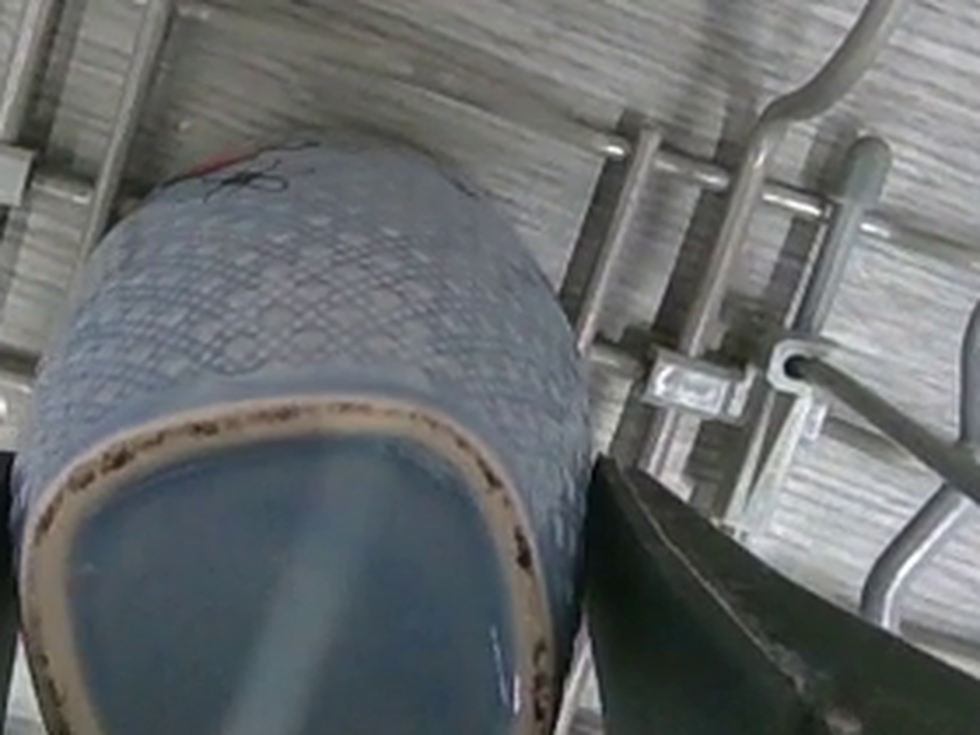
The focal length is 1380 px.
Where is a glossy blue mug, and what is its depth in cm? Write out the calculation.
Pixel: (309, 453)
Edge pixels: (20, 523), (574, 569)
Apparent size = √((574 - 20)² + (569 - 523)²) = 556 px
Actual size ≈ 4.7 cm
Depth = focal length · actual size / apparent size = 1380 · 4.7 / 556 = 11.7 cm
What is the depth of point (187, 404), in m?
0.111
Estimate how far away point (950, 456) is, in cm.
19.7
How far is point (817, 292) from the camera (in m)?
0.196
